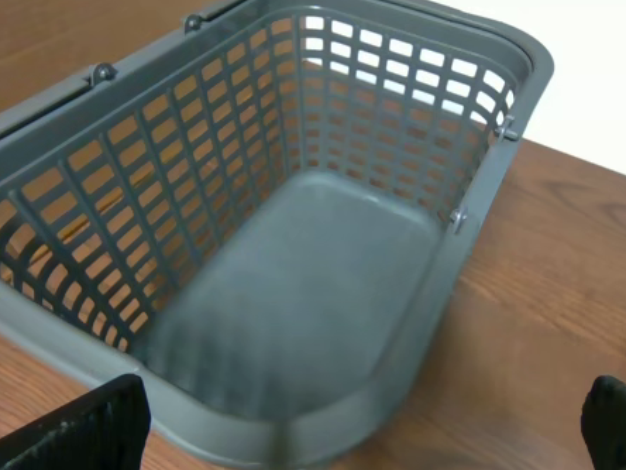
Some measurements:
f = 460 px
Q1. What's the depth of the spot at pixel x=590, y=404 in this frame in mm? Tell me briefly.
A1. 89 mm, roughly.

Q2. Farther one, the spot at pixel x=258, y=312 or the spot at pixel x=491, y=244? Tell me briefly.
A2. The spot at pixel x=491, y=244, I'd say.

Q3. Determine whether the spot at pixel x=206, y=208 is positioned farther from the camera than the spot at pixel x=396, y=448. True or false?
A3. True.

